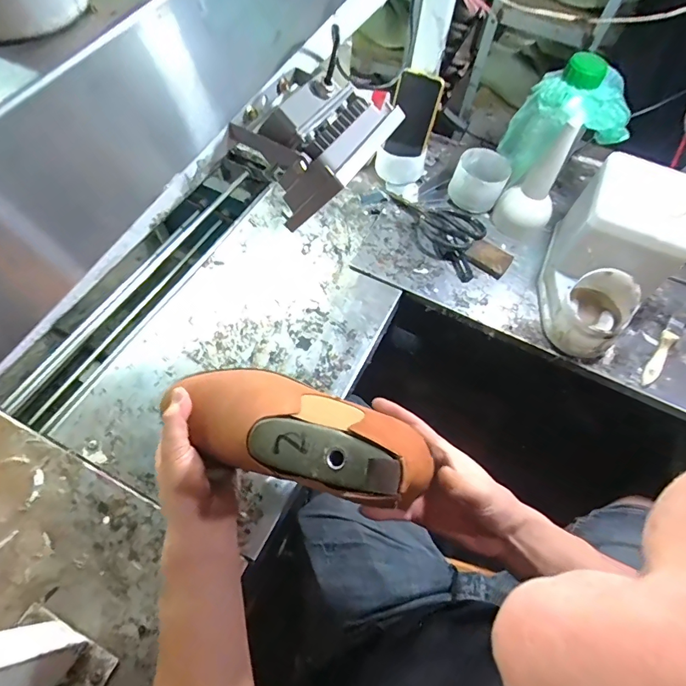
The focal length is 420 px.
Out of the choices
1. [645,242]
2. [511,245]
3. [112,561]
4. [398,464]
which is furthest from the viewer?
[511,245]

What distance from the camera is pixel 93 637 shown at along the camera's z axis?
41.8 cm

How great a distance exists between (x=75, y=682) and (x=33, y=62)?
0.510 metres

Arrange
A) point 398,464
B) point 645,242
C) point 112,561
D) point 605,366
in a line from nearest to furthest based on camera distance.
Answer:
point 398,464 → point 112,561 → point 645,242 → point 605,366

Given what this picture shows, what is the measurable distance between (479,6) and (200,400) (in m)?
0.665

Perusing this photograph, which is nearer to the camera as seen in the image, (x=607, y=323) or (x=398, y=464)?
(x=398, y=464)

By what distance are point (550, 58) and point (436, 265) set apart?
86.4cm

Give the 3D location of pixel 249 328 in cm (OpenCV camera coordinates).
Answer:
(-13.5, -2.1, 61.0)

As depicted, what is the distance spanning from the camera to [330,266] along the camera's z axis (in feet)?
2.205

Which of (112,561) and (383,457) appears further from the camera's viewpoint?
(112,561)

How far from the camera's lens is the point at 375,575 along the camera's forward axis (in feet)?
1.882

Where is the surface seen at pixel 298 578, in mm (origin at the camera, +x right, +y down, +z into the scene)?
(-67, 359, 642)

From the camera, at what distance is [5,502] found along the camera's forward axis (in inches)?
18.82

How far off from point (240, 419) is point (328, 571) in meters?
0.337

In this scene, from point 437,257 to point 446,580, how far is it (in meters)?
0.473

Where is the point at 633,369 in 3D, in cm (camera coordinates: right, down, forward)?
(42.8, 3.9, 62.1)

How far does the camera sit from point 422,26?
62.9 centimetres

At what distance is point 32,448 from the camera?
20.14 inches

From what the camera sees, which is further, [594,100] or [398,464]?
[594,100]

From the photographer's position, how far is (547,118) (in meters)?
0.637

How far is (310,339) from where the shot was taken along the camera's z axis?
0.605m

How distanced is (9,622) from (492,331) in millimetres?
668

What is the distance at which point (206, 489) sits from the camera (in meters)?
0.395
